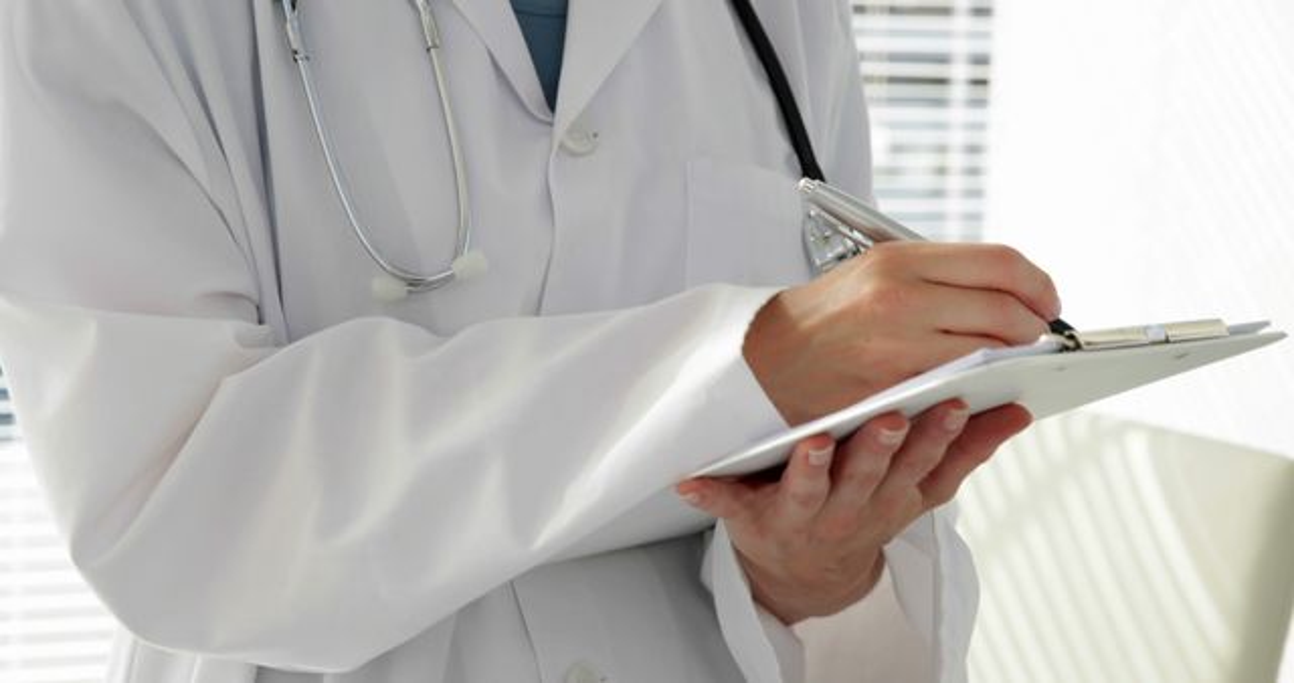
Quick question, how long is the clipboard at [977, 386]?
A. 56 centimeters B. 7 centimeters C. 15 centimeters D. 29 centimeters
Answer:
D.
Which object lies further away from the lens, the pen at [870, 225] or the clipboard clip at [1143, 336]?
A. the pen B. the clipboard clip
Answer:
A.
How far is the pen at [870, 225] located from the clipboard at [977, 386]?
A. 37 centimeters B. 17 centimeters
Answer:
B.
